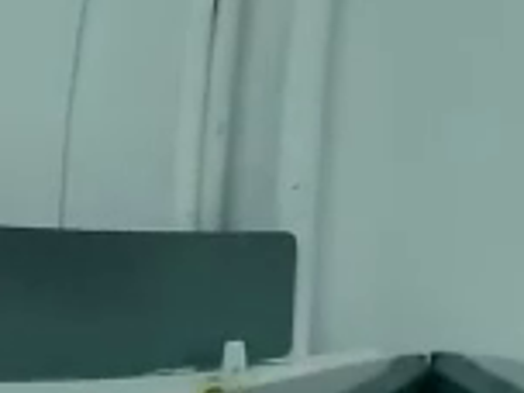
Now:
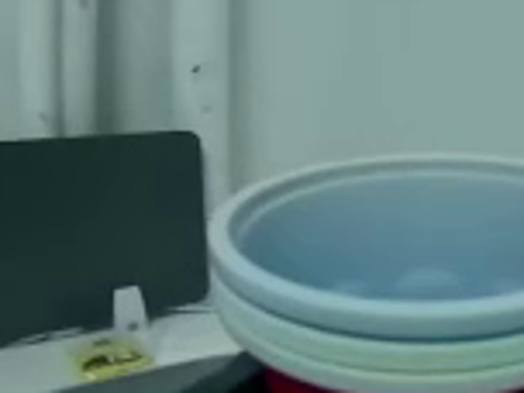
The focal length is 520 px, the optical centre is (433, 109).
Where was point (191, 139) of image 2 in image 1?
[289, 238]
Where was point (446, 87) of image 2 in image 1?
[477, 214]
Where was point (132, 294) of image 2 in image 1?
[238, 346]
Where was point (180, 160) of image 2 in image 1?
[281, 252]
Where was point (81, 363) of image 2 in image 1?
[201, 391]
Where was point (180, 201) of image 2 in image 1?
[278, 283]
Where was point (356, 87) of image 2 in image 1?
[411, 204]
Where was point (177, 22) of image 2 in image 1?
[283, 151]
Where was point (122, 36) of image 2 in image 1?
[240, 155]
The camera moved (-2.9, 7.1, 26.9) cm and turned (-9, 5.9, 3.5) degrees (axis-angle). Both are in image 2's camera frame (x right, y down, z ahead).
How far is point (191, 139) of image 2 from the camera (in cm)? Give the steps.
Match in image 1: (289, 238)
Lens distortion: too large to triangulate
Depth ≈ 64.4 cm
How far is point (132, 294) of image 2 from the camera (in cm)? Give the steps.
Match in image 1: (238, 346)
Lens distortion: too large to triangulate
Depth ≈ 58.5 cm
